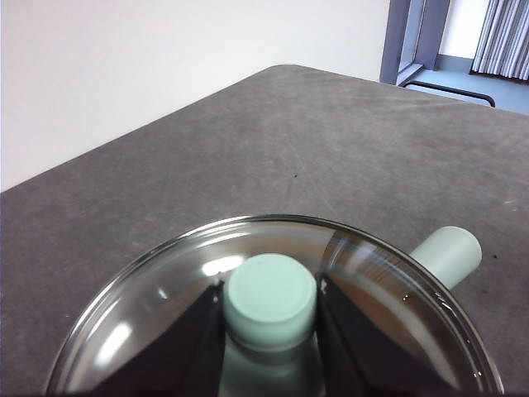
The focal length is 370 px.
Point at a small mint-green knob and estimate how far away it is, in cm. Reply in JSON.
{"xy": [270, 289], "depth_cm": 11.1}
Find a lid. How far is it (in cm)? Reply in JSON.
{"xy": [399, 295], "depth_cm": 16.9}
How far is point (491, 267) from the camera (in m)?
0.371
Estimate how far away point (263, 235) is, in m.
0.193
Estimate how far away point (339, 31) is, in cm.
104.7
